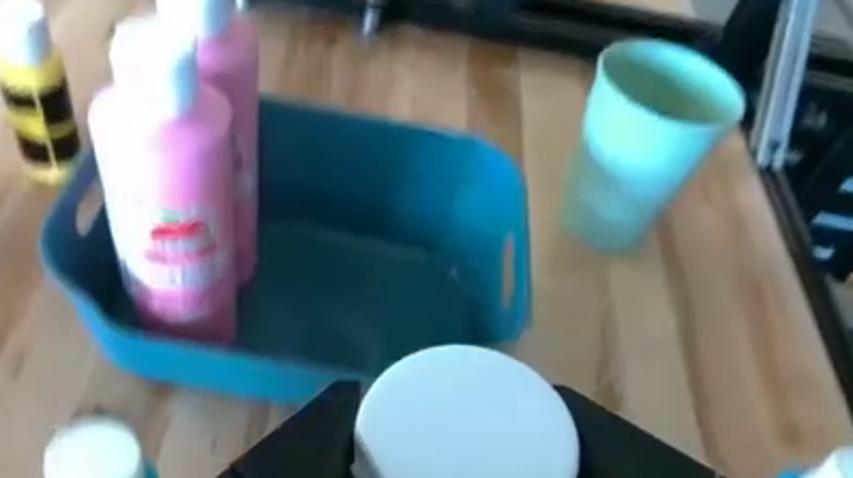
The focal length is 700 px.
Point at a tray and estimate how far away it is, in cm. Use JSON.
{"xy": [395, 266], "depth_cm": 39.6}
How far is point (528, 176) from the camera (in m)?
0.48
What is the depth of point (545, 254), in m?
0.43
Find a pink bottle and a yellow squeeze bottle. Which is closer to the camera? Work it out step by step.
Pink bottle: at (157, 114), depth ~ 23.3 cm
Yellow squeeze bottle: at (28, 67), depth ~ 34.9 cm
Comparison: 23.3 < 34.9
Answer: pink bottle
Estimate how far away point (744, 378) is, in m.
0.39
